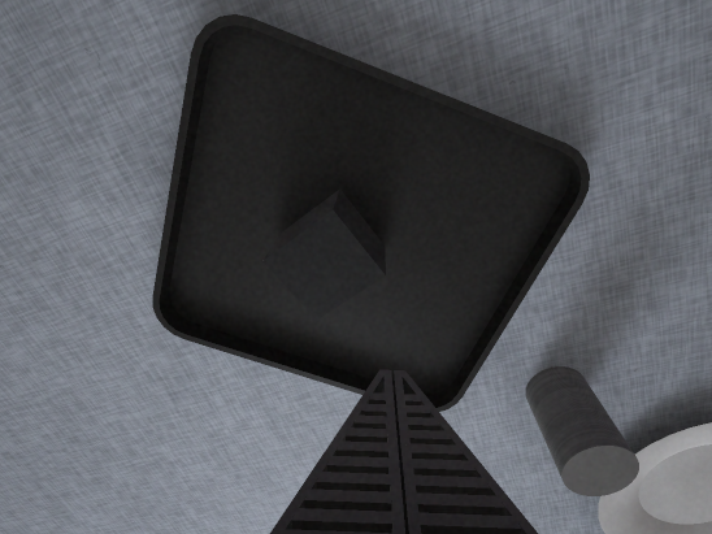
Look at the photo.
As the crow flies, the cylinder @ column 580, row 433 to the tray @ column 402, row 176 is 17.7 cm.
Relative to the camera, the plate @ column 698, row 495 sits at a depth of 32.5 cm.
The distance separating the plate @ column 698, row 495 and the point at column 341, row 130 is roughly 38.8 cm.
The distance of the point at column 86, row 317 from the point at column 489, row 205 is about 27.6 cm.
